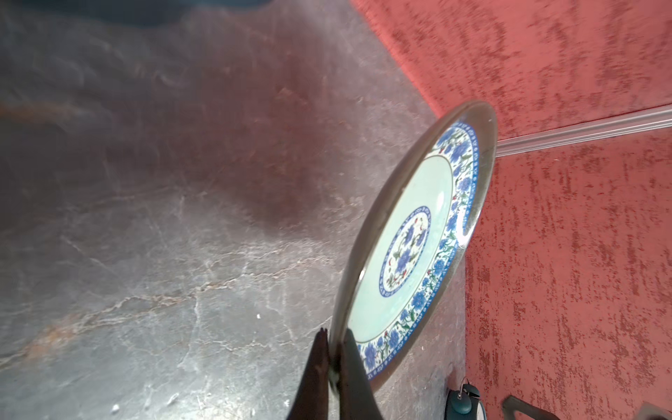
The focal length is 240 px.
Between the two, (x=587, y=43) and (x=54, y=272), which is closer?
(x=54, y=272)

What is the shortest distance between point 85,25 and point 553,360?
87.1 cm

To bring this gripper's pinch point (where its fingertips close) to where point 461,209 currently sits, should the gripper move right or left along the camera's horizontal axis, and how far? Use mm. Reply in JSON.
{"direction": "right", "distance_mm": 96}

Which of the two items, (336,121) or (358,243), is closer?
(358,243)

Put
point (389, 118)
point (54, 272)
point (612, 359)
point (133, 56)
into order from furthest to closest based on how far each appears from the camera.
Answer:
1. point (612, 359)
2. point (389, 118)
3. point (133, 56)
4. point (54, 272)

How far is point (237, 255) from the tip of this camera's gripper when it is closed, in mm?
110

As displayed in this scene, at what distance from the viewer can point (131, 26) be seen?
13.6 centimetres

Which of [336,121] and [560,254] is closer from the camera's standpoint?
[336,121]

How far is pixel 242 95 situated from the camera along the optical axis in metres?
0.19

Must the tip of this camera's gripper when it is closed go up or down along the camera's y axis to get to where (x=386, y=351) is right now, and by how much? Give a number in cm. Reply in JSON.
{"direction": "down", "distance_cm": 3.5}

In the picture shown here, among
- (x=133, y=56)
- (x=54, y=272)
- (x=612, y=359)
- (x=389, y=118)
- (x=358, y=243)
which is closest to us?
(x=358, y=243)

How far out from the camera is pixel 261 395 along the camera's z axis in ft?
0.61

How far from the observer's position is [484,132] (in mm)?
134

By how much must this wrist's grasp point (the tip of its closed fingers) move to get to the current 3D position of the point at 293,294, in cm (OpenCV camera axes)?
(-3.5, 2.1, 11.8)

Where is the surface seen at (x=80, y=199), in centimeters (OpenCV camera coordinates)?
(-12.7, -0.4, 11.8)

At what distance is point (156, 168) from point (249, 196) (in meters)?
0.06

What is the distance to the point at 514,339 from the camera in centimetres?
59.8

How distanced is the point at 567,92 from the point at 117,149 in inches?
27.44

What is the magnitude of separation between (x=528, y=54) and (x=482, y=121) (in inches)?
16.18

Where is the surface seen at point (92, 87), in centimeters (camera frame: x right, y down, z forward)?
(-12.6, -5.9, 12.3)

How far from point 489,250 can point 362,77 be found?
0.60m

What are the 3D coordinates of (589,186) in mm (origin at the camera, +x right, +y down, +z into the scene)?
(607, -48, 558)

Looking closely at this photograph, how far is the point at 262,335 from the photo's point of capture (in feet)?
0.62

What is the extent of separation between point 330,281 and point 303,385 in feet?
0.61

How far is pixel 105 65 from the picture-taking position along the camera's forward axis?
127 millimetres

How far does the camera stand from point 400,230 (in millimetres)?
125

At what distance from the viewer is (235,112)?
0.18 meters
